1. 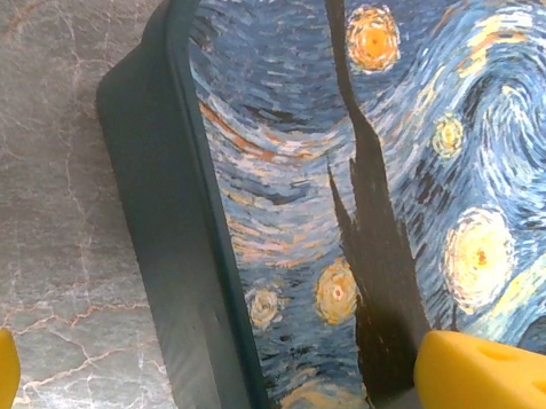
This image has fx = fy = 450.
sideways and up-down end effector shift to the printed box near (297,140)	0.014 m to the right / 0.045 m up.
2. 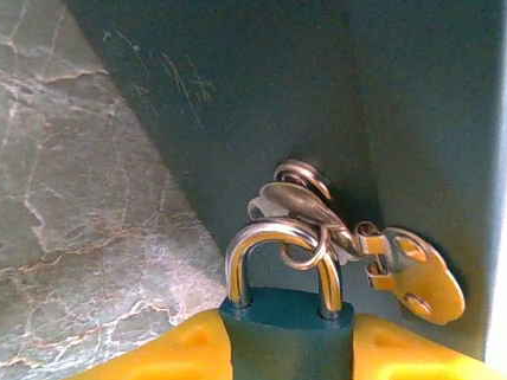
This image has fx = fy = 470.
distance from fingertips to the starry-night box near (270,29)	0.064 m.
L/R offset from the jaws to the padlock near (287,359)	0.001 m to the left.
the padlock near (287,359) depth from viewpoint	0.080 m.
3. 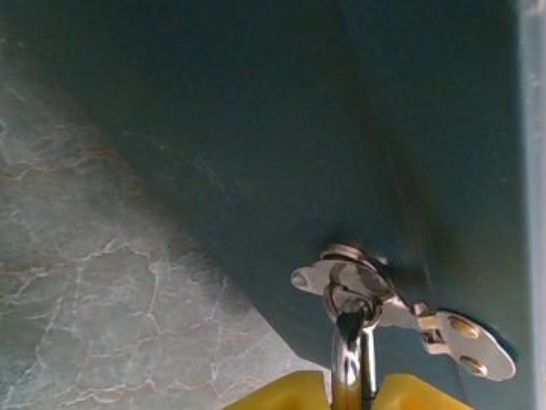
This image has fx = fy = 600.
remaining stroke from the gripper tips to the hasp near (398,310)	0.015 m.
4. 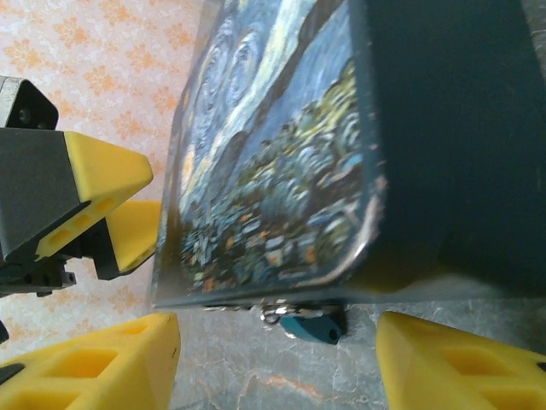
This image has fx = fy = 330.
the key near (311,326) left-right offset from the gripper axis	0.015 m to the right.
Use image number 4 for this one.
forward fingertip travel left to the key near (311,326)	0.037 m.
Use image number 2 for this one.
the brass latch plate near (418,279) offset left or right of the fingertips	0.020 m to the right.
